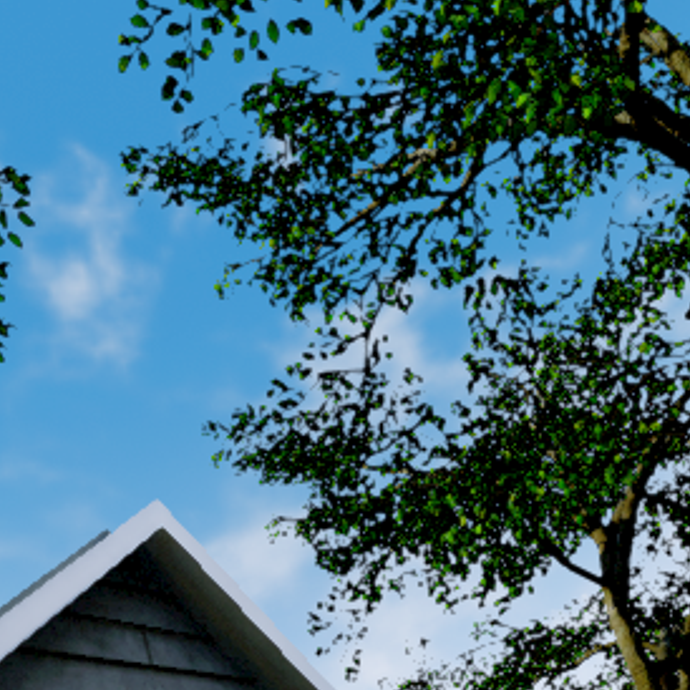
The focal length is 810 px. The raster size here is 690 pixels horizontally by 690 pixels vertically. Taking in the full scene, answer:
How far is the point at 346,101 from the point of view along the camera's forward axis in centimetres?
787

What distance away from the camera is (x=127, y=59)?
21.5 ft

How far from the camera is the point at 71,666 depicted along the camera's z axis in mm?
3914

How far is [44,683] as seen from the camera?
3.72 metres

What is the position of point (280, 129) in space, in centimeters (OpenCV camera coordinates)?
(-47, -159, 677)

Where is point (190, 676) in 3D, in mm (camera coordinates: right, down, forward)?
(-889, 1935, 4466)

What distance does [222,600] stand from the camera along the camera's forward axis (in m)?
4.74

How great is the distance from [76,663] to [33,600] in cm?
54

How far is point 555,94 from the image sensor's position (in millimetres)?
6366

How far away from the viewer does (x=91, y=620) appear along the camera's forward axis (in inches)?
166

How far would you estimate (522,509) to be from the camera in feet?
28.3

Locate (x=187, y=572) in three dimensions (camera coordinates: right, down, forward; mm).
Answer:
(-934, 1399, 4748)

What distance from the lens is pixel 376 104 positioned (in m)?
7.78
